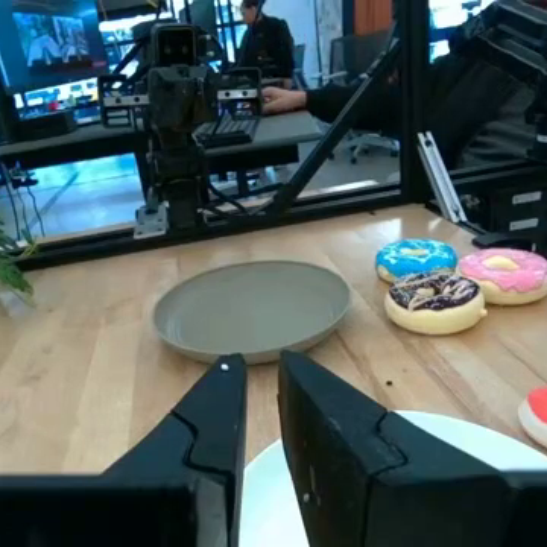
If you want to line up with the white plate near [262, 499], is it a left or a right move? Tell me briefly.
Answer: Should be right.
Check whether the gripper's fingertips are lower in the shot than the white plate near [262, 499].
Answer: No.
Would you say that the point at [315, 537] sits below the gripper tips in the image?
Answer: Yes.
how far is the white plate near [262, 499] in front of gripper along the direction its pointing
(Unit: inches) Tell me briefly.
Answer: 4.9 in in the pointing direction.
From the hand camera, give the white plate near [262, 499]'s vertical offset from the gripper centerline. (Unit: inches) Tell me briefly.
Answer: 6.3 in down in the tool frame.
